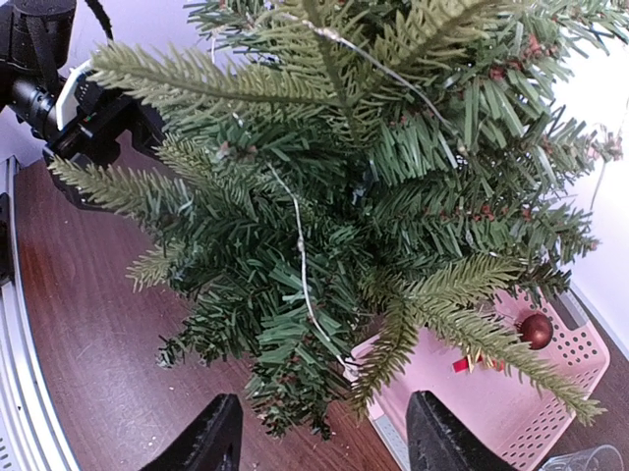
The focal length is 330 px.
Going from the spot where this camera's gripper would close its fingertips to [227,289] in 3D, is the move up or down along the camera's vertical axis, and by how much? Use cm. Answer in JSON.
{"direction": "up", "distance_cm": 3.0}

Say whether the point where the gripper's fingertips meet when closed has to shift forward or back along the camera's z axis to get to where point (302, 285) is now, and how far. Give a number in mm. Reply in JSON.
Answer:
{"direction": "forward", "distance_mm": 27}

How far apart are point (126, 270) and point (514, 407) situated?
0.53 meters

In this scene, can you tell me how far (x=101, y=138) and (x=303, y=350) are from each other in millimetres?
244

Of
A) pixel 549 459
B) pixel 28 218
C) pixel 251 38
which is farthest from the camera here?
pixel 28 218

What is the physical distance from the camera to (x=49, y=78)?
19.6 centimetres

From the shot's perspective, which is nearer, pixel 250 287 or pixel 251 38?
pixel 251 38

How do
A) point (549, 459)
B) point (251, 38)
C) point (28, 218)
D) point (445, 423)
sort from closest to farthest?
point (445, 423) < point (251, 38) < point (549, 459) < point (28, 218)

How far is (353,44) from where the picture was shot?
7.7 centimetres

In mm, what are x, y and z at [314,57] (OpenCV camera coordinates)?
(-1, -48, 83)

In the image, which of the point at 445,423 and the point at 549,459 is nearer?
the point at 445,423

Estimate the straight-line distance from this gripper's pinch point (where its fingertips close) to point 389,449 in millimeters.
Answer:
278

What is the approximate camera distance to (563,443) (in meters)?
0.30

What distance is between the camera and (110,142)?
9.55 inches

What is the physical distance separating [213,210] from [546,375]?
0.16 m

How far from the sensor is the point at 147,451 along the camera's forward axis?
26.8 cm

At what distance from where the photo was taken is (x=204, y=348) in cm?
11.8

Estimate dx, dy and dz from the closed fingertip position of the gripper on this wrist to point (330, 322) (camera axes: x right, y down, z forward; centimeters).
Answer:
(0.2, -2.7, 1.1)

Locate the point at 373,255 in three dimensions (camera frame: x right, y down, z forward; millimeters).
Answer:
(30, 12, 183)

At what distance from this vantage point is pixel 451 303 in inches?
5.60

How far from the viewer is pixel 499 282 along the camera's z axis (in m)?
0.14

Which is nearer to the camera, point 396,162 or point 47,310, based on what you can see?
point 396,162

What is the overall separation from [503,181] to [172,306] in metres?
0.37

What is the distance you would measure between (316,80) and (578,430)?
529 millimetres

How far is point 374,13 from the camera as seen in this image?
0.242 feet

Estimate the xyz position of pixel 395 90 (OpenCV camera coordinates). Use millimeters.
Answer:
(23, -43, 92)
